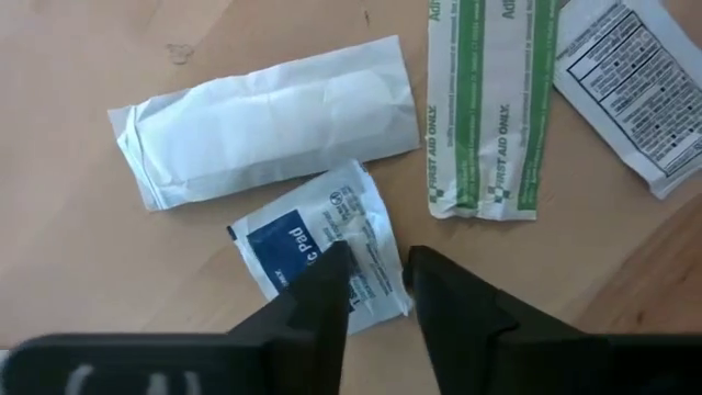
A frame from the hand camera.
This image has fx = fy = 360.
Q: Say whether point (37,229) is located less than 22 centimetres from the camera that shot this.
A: Yes.
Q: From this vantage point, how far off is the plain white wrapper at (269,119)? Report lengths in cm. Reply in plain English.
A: The plain white wrapper at (269,119) sits 10.3 centimetres from the camera.
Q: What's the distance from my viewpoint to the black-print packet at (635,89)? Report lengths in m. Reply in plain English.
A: Seen from the camera, the black-print packet at (635,89) lies at a depth of 0.096 metres.
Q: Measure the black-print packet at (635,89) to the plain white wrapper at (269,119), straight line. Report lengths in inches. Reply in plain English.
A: The plain white wrapper at (269,119) lies at a distance from the black-print packet at (635,89) of about 4.0 inches.
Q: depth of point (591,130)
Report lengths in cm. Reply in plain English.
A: Point (591,130) sits 9.9 centimetres from the camera.
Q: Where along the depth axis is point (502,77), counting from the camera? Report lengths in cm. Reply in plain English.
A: The distance between the lens and point (502,77) is 9.7 centimetres.
